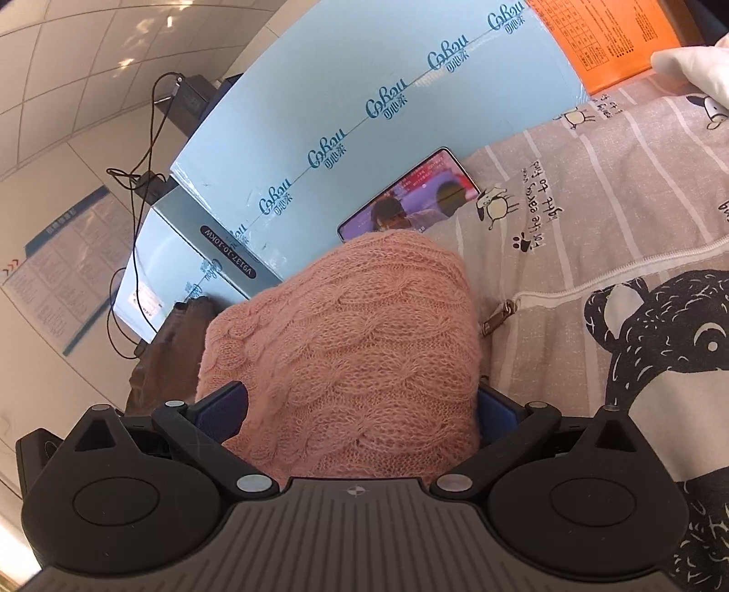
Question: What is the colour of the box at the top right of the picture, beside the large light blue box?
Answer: Orange

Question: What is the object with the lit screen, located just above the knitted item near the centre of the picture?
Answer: A phone

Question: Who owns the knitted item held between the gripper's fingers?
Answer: The photo does not show who owns the knitted item.

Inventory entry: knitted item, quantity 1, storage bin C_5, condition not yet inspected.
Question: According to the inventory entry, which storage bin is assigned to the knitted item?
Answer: C_5

Question: What's the camera's distance to the surface at (94, 288) (millimetres)? Roughly is fine.
Answer: 1796 mm

